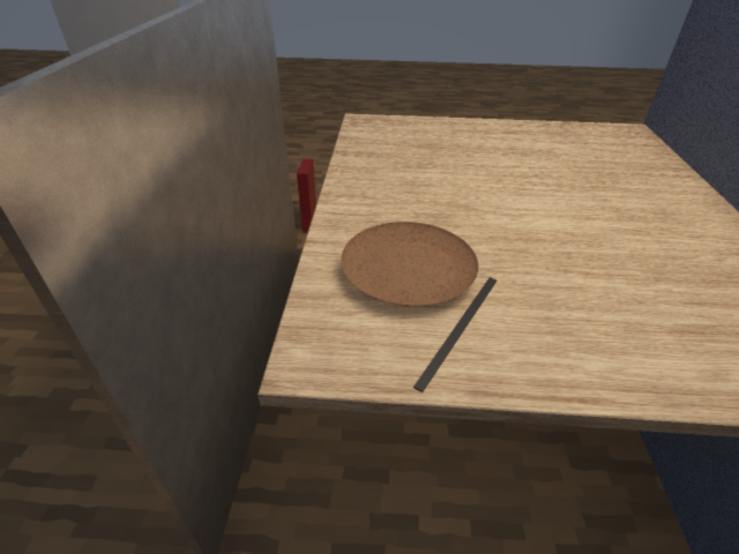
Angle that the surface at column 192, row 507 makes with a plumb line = 0 deg
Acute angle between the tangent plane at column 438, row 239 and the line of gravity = 61 deg
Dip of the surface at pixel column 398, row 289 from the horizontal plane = 0 deg
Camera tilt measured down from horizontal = 40 deg
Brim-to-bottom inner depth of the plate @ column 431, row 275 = 2cm
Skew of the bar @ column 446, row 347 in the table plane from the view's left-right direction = 57 deg
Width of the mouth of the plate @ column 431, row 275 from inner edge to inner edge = 25cm
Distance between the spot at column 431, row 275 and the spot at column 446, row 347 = 18cm
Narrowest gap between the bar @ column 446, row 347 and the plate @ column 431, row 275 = 2cm
